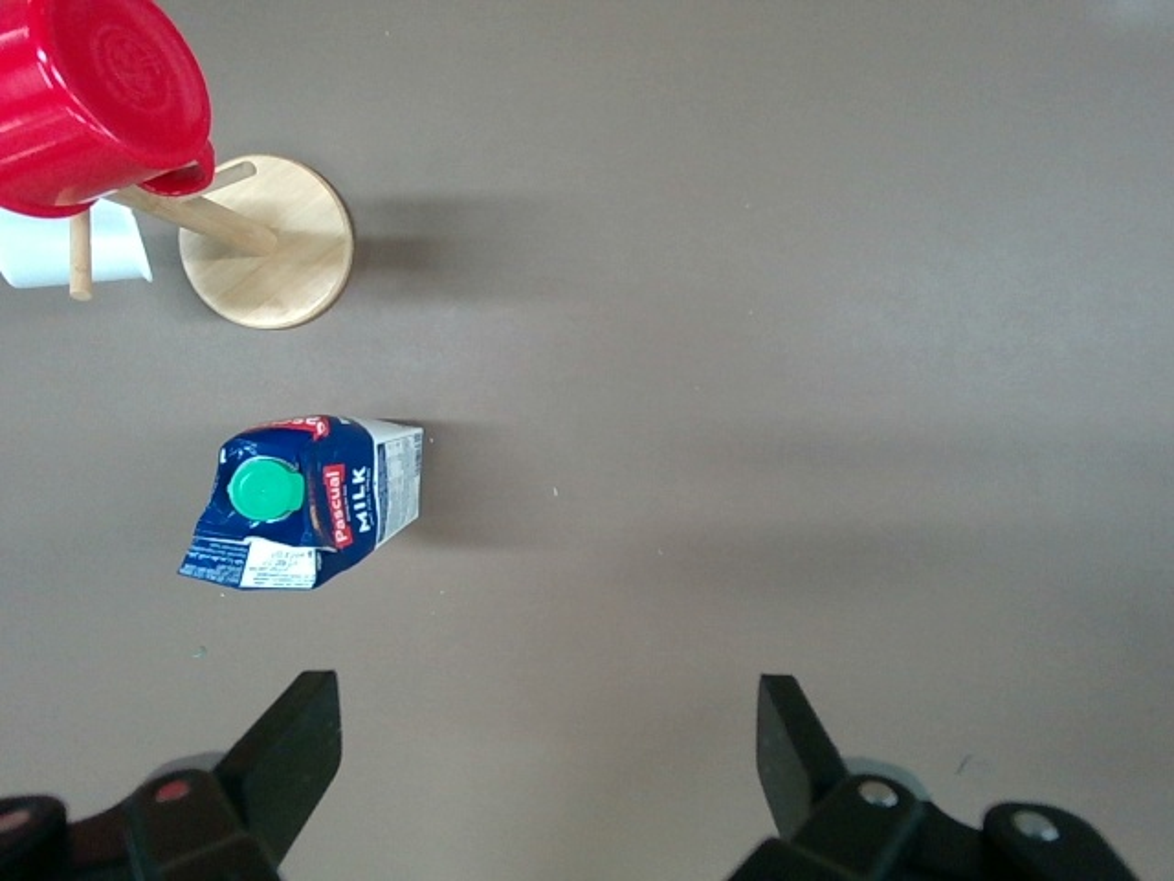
Operator: Can you tell me if the ribbed green cap seen at <266, 487> is too wide for a gripper that opens to 0.9 inches? Write 1 for yes and 0 for no.
Robot: 1
Operator: Within the camera frame, is the cup situated up or down from the ribbed green cap seen at <266, 487>?
Robot: up
